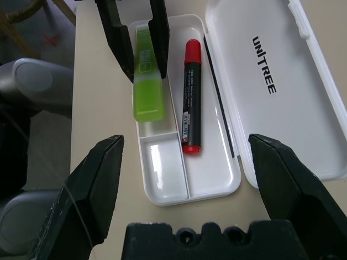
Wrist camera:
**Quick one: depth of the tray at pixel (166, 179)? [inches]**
8

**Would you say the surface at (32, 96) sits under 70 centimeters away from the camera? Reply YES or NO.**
YES

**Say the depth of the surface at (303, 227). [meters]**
0.08

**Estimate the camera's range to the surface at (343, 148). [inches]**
5

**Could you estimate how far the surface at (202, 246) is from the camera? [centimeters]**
6

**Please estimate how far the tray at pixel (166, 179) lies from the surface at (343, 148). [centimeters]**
14

